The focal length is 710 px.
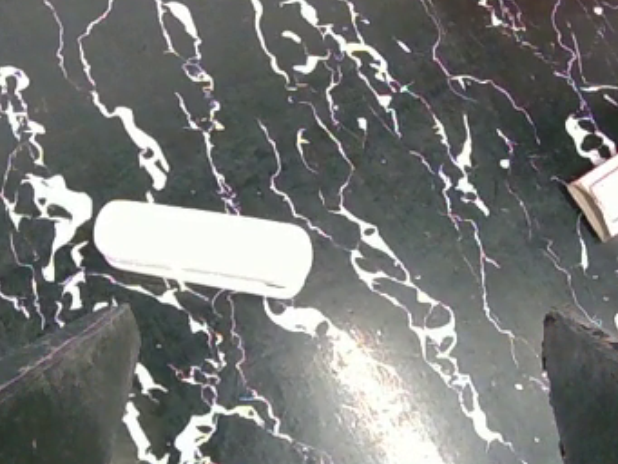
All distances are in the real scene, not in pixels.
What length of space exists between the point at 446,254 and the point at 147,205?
17.0 centimetres

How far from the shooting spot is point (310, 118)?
415 mm

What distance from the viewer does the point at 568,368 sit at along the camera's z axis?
0.131 metres

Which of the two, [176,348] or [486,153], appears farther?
[486,153]

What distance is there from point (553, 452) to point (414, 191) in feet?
0.548

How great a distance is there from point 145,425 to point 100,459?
0.236 m

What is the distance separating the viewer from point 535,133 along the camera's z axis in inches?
17.13

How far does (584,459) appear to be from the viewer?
12.2 cm

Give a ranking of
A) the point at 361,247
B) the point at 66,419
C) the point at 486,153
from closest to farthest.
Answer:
the point at 66,419
the point at 361,247
the point at 486,153

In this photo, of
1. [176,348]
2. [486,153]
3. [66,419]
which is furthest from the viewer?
[486,153]

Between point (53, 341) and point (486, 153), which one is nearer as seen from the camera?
point (53, 341)

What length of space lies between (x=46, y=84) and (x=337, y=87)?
164 mm

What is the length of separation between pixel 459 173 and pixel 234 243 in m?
0.156

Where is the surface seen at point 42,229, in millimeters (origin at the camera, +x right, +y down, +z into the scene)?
(-139, -1, 376)

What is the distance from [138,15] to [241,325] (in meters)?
0.190

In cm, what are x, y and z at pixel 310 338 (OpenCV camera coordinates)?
(0.1, 5.7, 38.2)

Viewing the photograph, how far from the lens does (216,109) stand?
0.407 m

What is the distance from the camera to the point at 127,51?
408 mm

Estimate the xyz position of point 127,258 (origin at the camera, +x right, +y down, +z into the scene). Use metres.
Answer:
(-0.087, 0.013, 0.346)

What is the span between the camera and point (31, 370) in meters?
0.109

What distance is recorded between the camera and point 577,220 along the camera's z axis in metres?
0.424

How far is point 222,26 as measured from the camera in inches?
16.58
